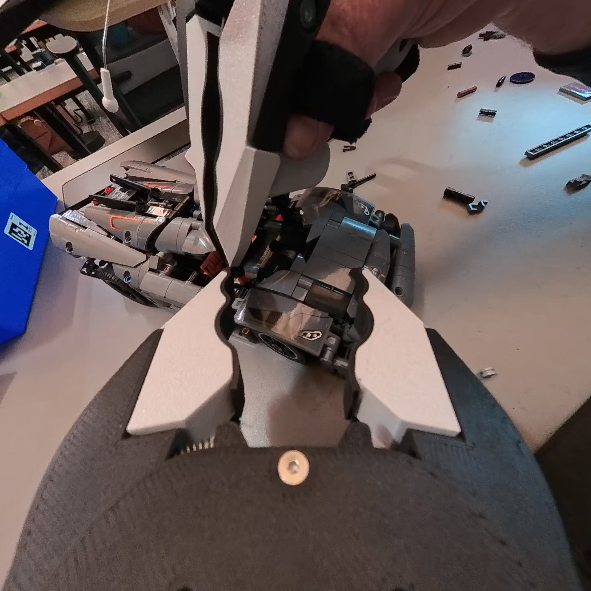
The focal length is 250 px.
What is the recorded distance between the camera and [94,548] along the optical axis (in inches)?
1.56

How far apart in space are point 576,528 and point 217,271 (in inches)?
8.30

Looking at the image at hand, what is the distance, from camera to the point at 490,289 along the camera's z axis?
174 mm

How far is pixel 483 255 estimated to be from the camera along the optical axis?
0.618 ft

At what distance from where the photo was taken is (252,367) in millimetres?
181

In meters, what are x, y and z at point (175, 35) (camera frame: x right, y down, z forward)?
(-0.110, -0.240, 0.229)

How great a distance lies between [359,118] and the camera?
9.8cm

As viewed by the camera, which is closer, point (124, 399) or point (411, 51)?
point (124, 399)

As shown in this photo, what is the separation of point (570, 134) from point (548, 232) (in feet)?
0.400

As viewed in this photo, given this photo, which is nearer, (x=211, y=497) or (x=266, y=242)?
(x=211, y=497)

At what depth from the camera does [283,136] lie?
92 millimetres

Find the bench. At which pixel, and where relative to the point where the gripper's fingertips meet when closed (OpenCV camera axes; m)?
(479, 287), offset (0.131, 0.010, 0.024)

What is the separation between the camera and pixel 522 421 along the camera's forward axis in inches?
5.22

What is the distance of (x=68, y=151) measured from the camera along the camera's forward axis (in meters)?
2.334

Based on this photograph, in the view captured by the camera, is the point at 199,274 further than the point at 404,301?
Yes

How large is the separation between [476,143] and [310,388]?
0.294 meters

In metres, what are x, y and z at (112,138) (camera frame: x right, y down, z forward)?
(-1.814, -1.555, 2.458)

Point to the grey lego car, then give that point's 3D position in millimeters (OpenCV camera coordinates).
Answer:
(313, 255), at (11, -24, 151)

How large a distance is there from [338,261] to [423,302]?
7.8cm
